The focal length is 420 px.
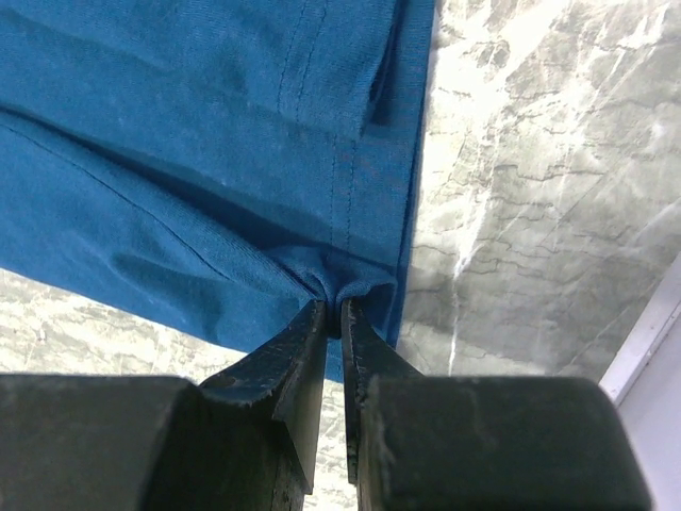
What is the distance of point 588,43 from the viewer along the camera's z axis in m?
0.107

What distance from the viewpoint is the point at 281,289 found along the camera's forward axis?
0.158 meters

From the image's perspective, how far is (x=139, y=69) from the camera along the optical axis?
147 millimetres

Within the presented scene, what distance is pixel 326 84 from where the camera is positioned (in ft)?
0.406

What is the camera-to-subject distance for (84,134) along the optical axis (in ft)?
0.540

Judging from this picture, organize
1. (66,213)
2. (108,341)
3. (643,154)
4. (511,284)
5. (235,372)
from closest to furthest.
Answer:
(235,372), (643,154), (511,284), (66,213), (108,341)

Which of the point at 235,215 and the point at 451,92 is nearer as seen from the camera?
the point at 451,92

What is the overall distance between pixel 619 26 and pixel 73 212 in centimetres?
20.4

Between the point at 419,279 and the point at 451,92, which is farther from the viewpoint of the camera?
the point at 419,279

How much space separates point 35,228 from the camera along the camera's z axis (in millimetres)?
190

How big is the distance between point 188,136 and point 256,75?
0.125 feet

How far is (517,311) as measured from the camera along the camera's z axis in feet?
0.470

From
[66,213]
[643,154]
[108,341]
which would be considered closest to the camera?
[643,154]

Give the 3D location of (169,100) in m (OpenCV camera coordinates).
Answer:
(-0.063, -0.054, 0.147)

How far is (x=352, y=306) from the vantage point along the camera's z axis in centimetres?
13.9

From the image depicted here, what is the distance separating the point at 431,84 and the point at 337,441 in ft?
0.521

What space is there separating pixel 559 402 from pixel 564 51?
109 millimetres

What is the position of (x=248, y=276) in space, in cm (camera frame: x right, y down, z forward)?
(-3.8, 0.9, 16.0)

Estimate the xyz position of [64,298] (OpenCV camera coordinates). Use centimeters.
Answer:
(-14.6, 2.3, 21.2)

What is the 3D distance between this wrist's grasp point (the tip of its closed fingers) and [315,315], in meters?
0.016

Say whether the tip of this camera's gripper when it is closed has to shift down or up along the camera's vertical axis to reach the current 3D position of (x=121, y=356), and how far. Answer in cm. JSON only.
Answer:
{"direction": "down", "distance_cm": 3.5}

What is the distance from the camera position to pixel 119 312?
0.204 metres

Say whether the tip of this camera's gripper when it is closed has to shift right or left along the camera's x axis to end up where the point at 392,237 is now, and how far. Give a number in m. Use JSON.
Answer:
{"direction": "right", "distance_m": 0.020}

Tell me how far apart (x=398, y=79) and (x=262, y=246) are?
7.7cm

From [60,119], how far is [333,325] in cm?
13.6

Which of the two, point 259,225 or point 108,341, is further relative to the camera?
point 108,341

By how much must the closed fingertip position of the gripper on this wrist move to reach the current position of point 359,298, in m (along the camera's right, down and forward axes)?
(0.009, -0.002, 0.000)
